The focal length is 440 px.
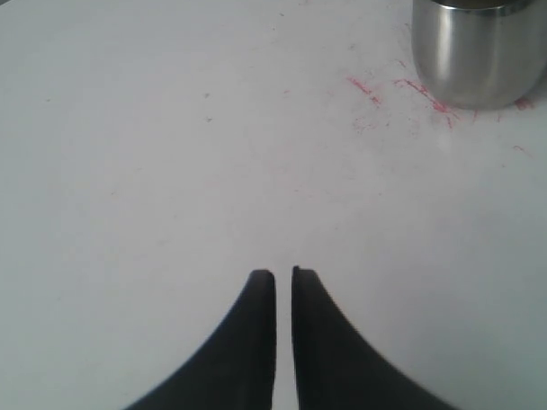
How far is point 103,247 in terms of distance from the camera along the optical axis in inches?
14.94

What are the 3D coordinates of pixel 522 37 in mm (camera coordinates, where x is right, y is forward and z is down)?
(164, 289, -111)

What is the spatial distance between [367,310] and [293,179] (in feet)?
0.417

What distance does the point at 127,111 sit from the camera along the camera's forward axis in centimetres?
47.9

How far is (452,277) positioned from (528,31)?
169 millimetres

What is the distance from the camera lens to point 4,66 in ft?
1.931

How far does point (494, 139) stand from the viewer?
1.125ft

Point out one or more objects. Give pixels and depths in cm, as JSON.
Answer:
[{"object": "table", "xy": [384, 90], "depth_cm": 40.1}, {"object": "cup", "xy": [483, 47], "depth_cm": 29.7}]

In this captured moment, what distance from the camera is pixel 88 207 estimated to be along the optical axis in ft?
1.349

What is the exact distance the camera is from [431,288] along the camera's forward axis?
0.290 m

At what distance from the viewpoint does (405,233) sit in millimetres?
318

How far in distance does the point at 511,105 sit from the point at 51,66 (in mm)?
525

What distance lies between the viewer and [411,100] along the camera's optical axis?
15.21 inches

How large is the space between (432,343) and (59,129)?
16.91 inches

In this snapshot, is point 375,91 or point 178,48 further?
point 178,48

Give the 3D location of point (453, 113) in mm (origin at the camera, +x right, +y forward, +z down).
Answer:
(149, 365, -76)

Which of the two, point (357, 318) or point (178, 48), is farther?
point (178, 48)
